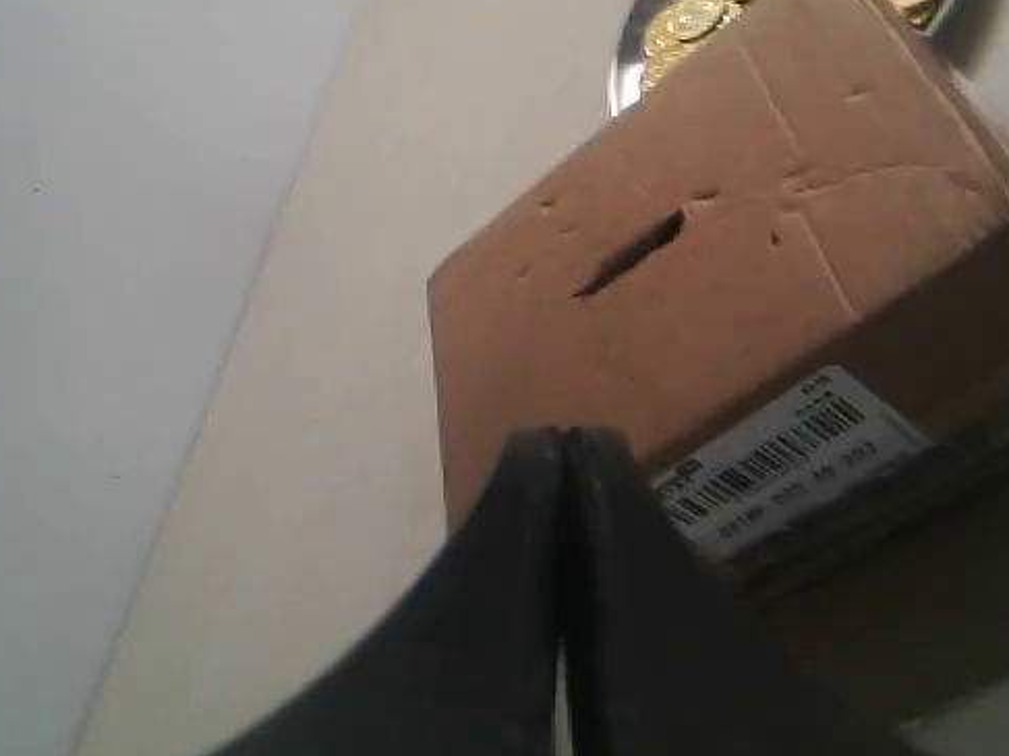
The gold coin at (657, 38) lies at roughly 54.5 cm from the camera.
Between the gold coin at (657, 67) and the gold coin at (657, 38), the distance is 2.3 cm.
